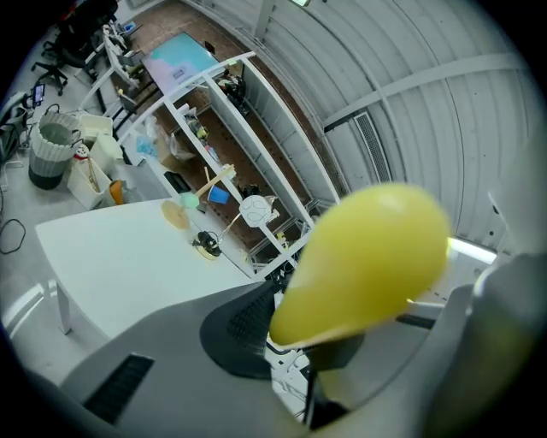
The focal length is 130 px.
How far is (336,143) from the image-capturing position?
5.469 feet

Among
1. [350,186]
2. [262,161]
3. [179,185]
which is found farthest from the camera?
[350,186]

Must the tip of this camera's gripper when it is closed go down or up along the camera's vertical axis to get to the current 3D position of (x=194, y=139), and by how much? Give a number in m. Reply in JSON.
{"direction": "up", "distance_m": 0.704}

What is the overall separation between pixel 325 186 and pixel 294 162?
0.588 meters

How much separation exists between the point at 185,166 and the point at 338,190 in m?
2.428

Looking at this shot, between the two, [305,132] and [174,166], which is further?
[305,132]

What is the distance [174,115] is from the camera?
30.75 inches

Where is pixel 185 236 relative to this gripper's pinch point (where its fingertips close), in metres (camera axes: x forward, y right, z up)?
(0.368, -0.383, -0.028)

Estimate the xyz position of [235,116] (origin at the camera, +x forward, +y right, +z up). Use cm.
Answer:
(93.3, -34.7, 87.5)

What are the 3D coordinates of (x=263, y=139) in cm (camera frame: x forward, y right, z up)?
(163.1, -16.2, 107.2)

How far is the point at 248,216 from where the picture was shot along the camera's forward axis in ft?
1.624

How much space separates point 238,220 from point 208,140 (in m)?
1.170

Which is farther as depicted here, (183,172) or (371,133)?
(183,172)

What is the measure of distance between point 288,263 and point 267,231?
52.3 centimetres

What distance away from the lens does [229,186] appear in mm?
1068

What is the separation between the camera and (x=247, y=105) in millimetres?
1433

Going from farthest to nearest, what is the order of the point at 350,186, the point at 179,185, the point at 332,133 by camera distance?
the point at 350,186 > the point at 332,133 > the point at 179,185

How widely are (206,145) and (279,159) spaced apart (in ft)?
3.386

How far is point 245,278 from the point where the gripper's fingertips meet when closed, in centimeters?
70.7

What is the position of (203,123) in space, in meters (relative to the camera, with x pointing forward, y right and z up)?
(1.368, -0.950, 1.247)

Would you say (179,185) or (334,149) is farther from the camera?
(334,149)

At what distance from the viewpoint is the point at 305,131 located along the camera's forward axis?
5.819 ft

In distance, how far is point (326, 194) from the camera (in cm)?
157.5

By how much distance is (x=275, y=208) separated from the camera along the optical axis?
189.3 cm

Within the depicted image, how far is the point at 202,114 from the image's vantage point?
1.328m

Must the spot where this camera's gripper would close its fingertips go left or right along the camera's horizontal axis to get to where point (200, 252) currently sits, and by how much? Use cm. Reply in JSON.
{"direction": "left", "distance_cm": 32.8}

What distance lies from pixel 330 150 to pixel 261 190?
4.057ft
